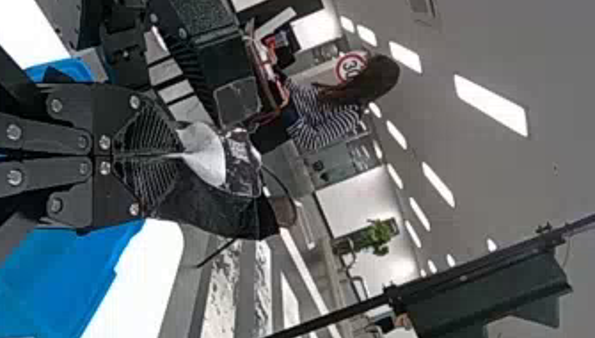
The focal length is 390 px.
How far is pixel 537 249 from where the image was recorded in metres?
1.76

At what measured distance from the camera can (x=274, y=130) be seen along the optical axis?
6.963ft

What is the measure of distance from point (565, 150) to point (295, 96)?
2.14 metres

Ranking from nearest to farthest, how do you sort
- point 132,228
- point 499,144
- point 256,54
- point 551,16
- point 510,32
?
point 132,228
point 256,54
point 551,16
point 510,32
point 499,144

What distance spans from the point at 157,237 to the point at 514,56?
318.5 cm

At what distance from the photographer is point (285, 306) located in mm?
4431

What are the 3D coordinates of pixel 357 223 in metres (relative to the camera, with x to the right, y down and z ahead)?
(1.107, 0.992, 7.136)

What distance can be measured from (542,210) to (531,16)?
1739mm

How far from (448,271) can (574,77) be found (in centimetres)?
165.6

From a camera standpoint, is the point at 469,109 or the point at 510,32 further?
the point at 469,109

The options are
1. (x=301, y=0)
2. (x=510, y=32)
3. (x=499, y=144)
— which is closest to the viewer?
(x=510, y=32)

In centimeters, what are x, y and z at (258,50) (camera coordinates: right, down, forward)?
(-19.3, -58.3, 187.7)

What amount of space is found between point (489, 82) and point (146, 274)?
3641 millimetres

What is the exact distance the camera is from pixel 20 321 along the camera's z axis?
13.05 inches

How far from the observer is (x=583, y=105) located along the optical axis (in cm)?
247.5

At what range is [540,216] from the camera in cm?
348.9

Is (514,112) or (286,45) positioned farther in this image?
(514,112)

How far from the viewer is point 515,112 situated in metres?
3.21

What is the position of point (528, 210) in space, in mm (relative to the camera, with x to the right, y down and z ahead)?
(2222, 401, 3683)

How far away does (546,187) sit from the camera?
10.650 ft

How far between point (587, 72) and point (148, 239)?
2.74 m

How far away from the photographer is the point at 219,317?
2.68 metres

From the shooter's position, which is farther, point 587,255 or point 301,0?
point 301,0
